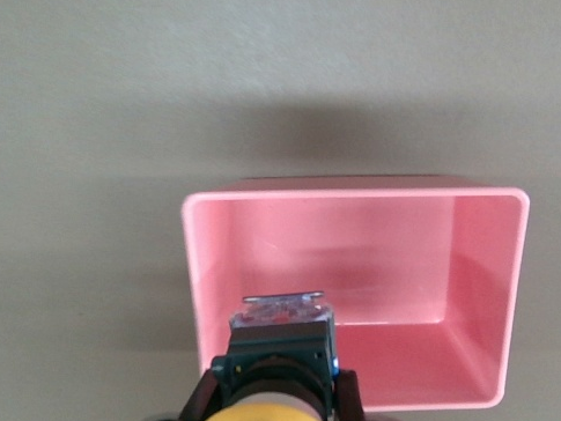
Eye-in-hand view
Where along the depth axis is the pink box at (481, 301), counting from the camera?
a: 394mm
b: 226mm
b: 226mm

Camera-to-spot at pixel (215, 42) range?
a: 509mm
b: 241mm
c: 114mm
d: 54mm
b: 241mm

Which one's further back, the spot at pixel (159, 330) or the spot at pixel (66, 14)?
a: the spot at pixel (66, 14)
b: the spot at pixel (159, 330)
b: the spot at pixel (159, 330)

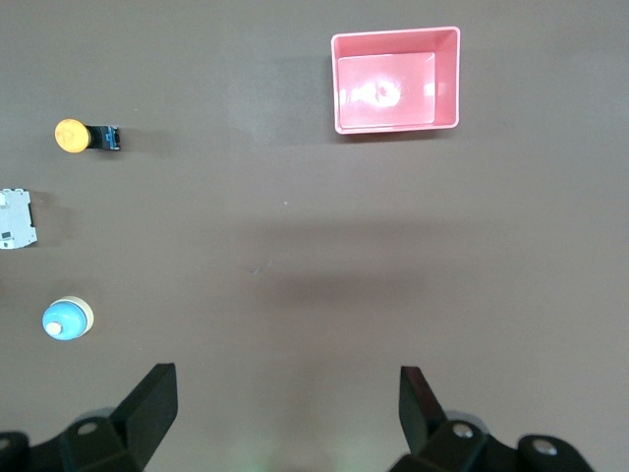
Where along the depth axis is the spot at pixel (375, 386), counting from the camera?
a: 595mm
b: 274mm
c: 126mm
d: 58mm
a: 595mm

Camera-to-pink box at (393, 79) range?
a: 125mm
b: 313mm
c: 197mm
d: 496mm
d: 496mm

Which one's further back, the yellow button at (74, 136) or the spot at pixel (85, 285)?
a: the spot at pixel (85, 285)
b: the yellow button at (74, 136)
a: the spot at pixel (85, 285)

